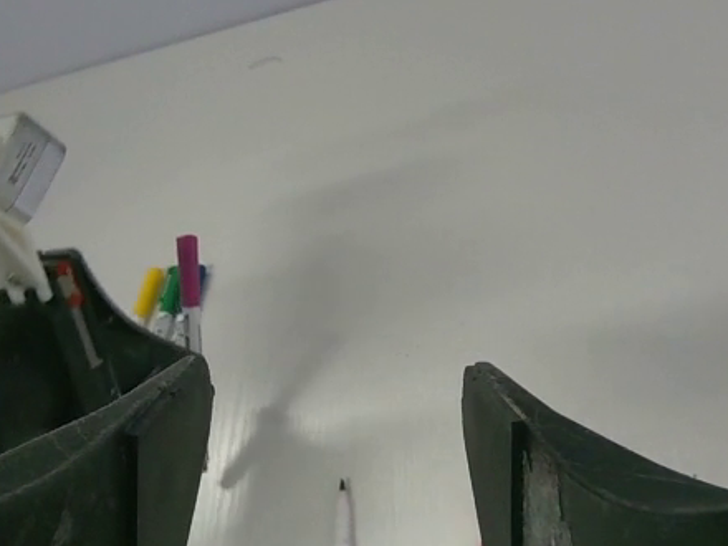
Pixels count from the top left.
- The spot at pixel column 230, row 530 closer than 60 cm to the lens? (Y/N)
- Y
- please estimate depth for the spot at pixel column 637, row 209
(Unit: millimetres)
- approximately 400 mm
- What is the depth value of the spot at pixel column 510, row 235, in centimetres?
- approximately 42.0 cm
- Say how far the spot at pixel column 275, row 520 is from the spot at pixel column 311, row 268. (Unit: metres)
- approximately 0.171 m
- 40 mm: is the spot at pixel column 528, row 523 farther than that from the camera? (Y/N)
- Y
